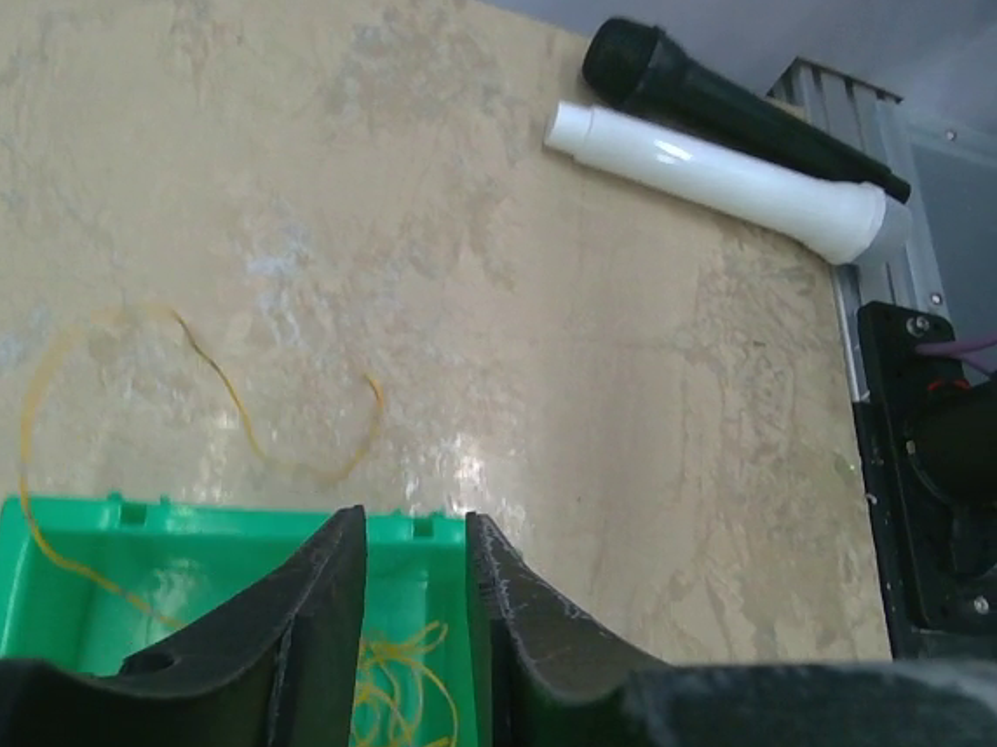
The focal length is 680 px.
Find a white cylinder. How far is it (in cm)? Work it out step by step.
Location: (847, 223)
Edges: (545, 136), (904, 238)
Size in pixels = √((904 − 545)² + (238 − 136)²) = 373 px
Real size ≈ 23.0 cm
Depth = focal length × real size ÷ size in pixels = 680 × 23.0 ÷ 373 = 41.9 cm
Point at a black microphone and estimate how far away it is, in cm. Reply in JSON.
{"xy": [642, 75], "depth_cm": 39.8}
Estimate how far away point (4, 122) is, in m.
0.31
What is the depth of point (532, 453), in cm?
33.5
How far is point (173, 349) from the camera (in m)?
0.30
